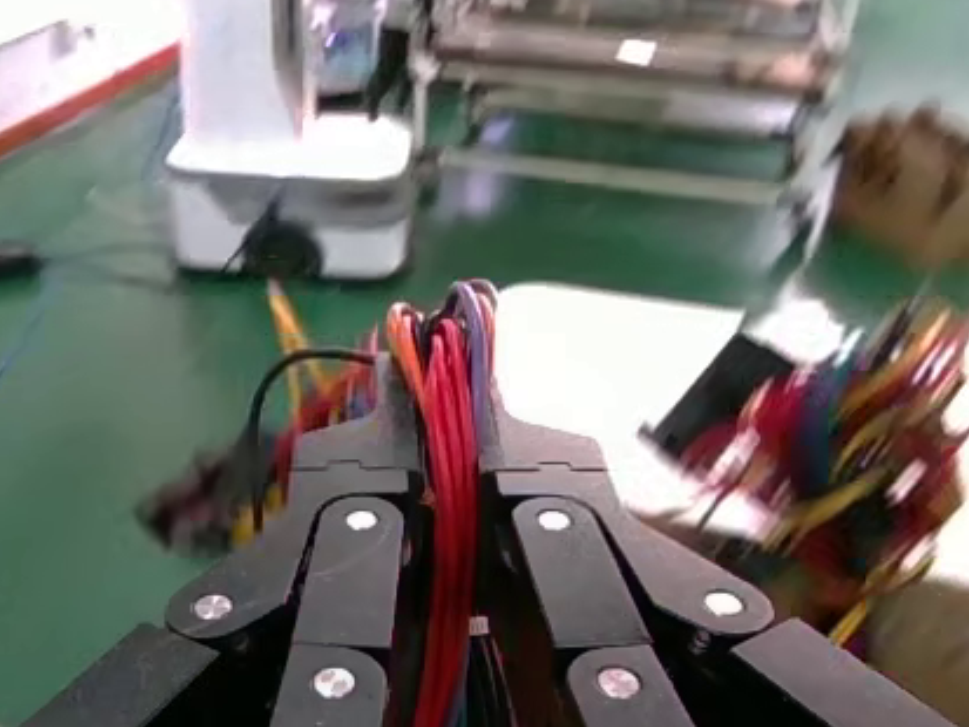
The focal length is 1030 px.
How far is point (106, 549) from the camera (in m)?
1.867
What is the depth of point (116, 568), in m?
1.828
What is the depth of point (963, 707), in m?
0.257
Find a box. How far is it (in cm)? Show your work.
Position in the image: (934, 181)
Endpoints: (895, 252), (955, 122)
Size in pixels = √((955 - 895)² + (252 - 122)²) = 143 px
True size ≈ 38.0 cm
Distance = focal length × true size / size in pixels = 1030 × 38.0 / 143 = 273.7 cm
